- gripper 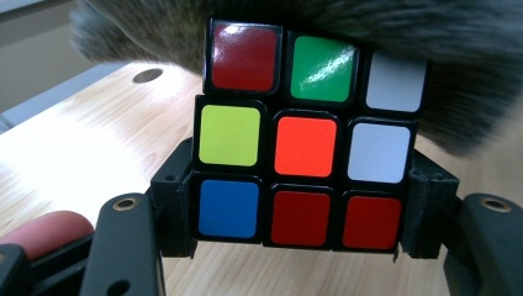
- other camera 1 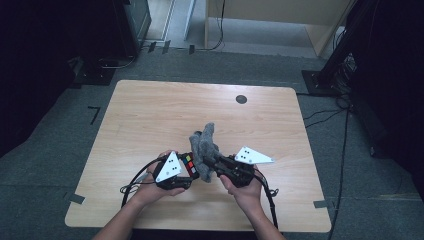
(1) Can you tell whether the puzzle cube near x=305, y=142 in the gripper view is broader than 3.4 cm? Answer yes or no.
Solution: yes
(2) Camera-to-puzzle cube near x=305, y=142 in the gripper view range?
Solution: approx. 7.6 cm
